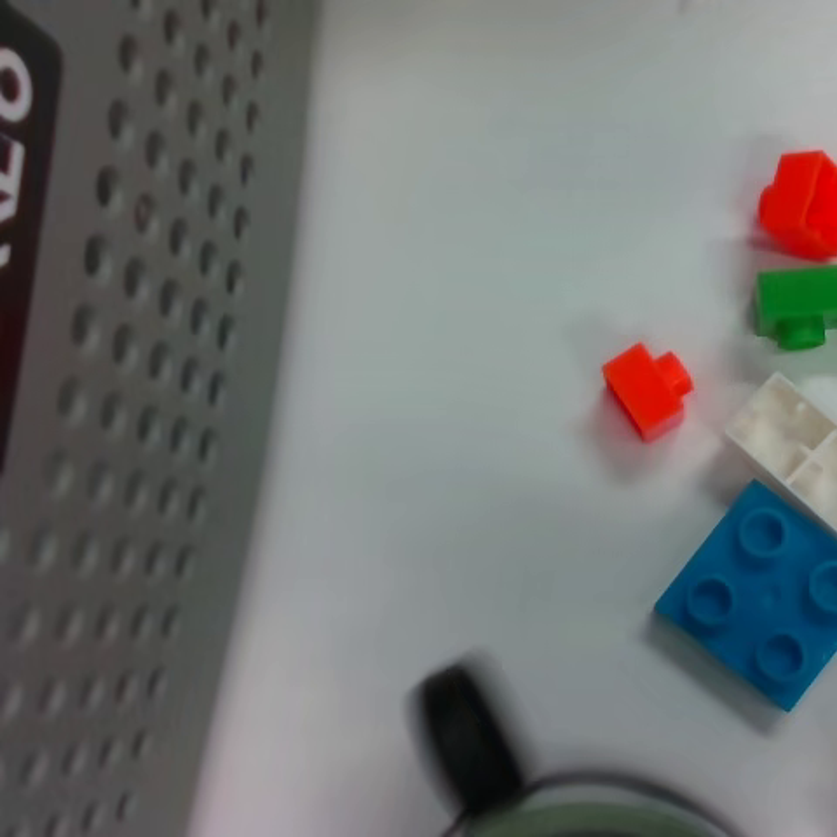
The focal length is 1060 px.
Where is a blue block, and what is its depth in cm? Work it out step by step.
Location: (773, 592)
Edge pixels: (721, 660), (822, 529)
Apparent size = sqrt((822 - 721)^2 + (660 - 529)^2) = 165 px
Real size ≈ 3.1 cm
Depth = focal length * real size / apparent size = 1060 * 3.1 / 165 = 19.9 cm
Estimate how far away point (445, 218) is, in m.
0.229
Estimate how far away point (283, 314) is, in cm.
22.0
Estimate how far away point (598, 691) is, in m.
0.208
